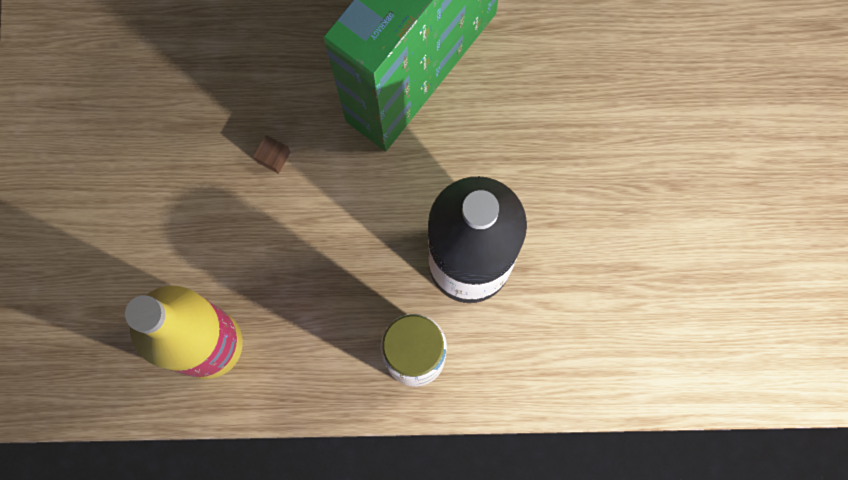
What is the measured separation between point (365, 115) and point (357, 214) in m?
0.13

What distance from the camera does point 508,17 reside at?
140.2 cm

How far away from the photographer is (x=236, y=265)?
135.9 centimetres

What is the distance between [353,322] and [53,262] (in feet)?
1.08

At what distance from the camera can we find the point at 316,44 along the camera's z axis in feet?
4.59

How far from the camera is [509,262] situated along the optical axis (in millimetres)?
1125

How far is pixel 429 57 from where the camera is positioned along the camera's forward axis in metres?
1.25

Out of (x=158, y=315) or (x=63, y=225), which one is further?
(x=63, y=225)

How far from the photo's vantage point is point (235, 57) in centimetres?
139.6

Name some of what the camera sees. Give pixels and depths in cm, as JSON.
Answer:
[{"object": "bottle", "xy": [474, 238], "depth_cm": 108.1}, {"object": "block", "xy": [272, 154], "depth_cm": 135.0}]

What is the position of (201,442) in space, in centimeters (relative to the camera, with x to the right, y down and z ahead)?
(-34.2, 31.1, 195.1)

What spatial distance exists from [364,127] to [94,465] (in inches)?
34.82

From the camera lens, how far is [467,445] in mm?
1948

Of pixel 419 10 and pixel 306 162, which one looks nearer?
pixel 419 10

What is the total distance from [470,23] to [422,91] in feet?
0.28

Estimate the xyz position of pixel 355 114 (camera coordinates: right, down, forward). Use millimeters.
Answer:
(-70, -129, 1308)

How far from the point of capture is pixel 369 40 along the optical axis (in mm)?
1096

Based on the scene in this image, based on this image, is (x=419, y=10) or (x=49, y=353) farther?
(x=49, y=353)
